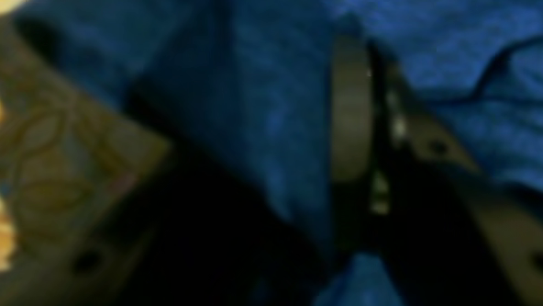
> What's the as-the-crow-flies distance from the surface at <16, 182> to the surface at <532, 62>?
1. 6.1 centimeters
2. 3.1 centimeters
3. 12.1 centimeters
3. 12.1 centimeters
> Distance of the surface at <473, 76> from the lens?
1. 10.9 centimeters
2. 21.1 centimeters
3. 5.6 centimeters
1. 10.9 centimeters
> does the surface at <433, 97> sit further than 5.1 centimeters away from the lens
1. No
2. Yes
2. Yes
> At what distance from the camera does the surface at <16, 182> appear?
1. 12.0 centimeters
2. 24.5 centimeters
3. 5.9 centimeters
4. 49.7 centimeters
1. 12.0 centimeters
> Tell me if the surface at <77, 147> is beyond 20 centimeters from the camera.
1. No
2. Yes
1. No
